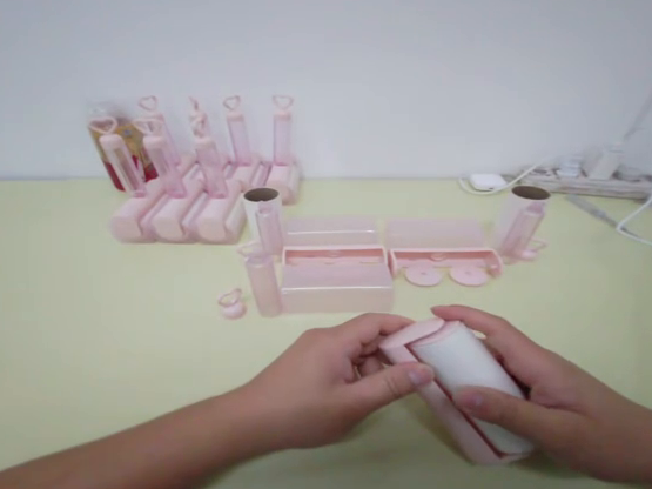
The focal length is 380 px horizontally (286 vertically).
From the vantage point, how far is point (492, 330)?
0.813 feet

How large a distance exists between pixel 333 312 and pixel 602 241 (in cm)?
37.4

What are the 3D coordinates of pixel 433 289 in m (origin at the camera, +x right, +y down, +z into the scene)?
(0.115, 0.064, 0.415)

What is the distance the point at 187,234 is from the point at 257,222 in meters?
0.129

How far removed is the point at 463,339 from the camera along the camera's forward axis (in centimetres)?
25.1

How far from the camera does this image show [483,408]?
226 millimetres

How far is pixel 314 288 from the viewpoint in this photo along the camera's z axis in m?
0.389

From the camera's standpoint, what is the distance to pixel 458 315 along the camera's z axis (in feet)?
0.844

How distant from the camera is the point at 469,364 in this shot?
249 millimetres

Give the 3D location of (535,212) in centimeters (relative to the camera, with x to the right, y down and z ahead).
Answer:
(21.7, -4.5, 40.0)

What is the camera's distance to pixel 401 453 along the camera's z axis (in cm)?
28.1

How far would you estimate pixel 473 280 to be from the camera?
1.399 feet

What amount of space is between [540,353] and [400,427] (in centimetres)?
13.1

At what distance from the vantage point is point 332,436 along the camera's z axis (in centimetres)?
23.2

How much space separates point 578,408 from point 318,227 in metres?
0.330

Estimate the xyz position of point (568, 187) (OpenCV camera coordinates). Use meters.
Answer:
(0.372, -0.116, 0.591)

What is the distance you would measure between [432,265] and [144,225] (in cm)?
36.1
